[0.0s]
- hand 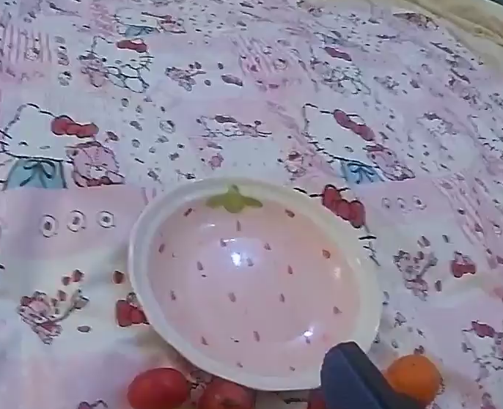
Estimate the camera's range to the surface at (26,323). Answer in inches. Roughly 10.0 in.
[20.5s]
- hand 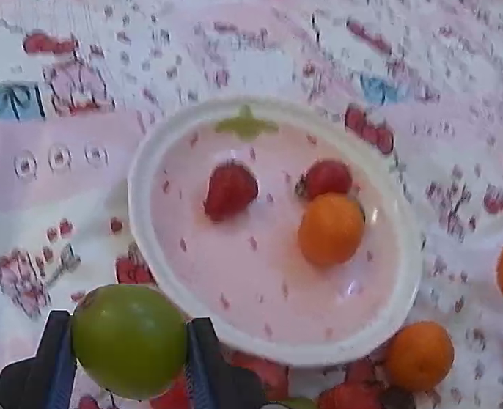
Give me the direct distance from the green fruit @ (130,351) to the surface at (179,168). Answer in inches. Roughly 7.9 in.
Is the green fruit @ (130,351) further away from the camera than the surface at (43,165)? No.
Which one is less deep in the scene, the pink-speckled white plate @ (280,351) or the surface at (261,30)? The pink-speckled white plate @ (280,351).
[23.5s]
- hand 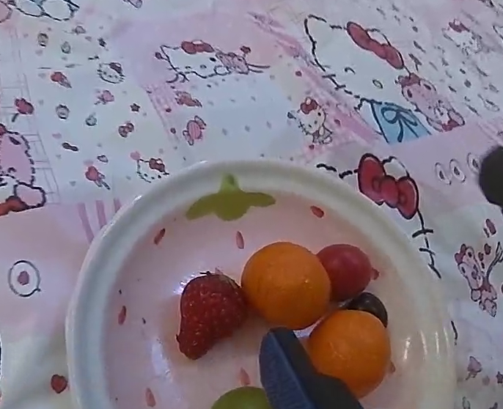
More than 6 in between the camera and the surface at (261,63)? Yes.
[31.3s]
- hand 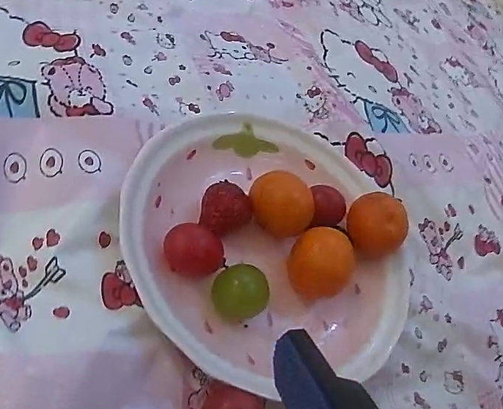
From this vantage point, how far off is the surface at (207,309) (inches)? Roughly 9.8 in.
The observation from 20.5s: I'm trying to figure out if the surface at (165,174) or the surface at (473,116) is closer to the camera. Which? The surface at (165,174).
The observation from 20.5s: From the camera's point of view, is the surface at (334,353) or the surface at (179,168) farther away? The surface at (179,168).
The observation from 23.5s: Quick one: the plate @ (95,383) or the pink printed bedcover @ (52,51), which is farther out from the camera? The pink printed bedcover.
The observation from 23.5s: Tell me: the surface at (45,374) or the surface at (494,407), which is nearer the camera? The surface at (45,374).
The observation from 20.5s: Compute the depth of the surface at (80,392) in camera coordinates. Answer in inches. Roughly 7.1 in.
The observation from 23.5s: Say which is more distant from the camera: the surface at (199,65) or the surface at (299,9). The surface at (299,9).
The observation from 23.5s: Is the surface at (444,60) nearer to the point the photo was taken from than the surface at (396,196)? No.
